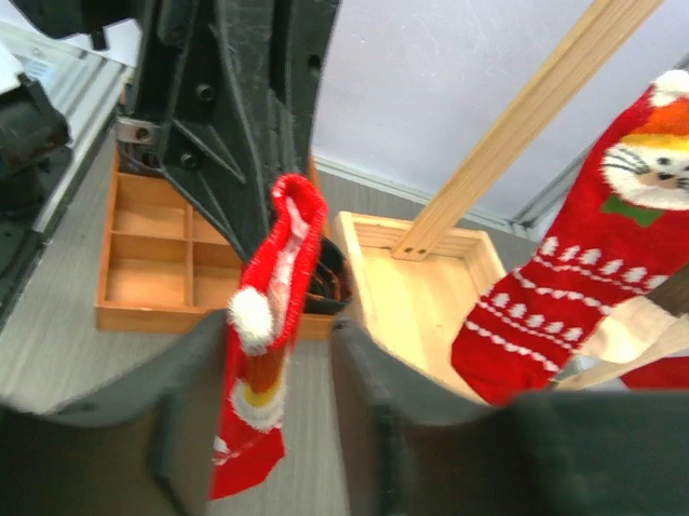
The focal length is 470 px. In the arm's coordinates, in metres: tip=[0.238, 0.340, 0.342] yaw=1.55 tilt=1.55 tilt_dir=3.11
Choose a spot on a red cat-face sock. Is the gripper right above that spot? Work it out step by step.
Red cat-face sock: pixel (661, 188)
Going straight down, the gripper lands at: (275, 321)
Error right in the image ≈ 0.228 m
Error up in the image ≈ 0.124 m
Image right, in the arm's axes = (cos(yaw), sin(yaw)) = (cos(1.55), sin(1.55)) = (0.021, 1.000)
Image up, in the arm's axes = (-sin(yaw), cos(yaw)) = (-1.000, 0.021)
Move = error right * image right + error up * image up = 0.228 * (0.021, 1.000) + 0.124 * (-1.000, 0.021) = (-0.119, 0.231) m
Target = tip + move = (0.238, 0.340) + (-0.119, 0.231) = (0.119, 0.571) m
Length of the move = sqrt((-0.119)^2 + 0.231^2) = 0.260 m
Lined up (within 0.02 m)? 0.260 >= 0.02, so no
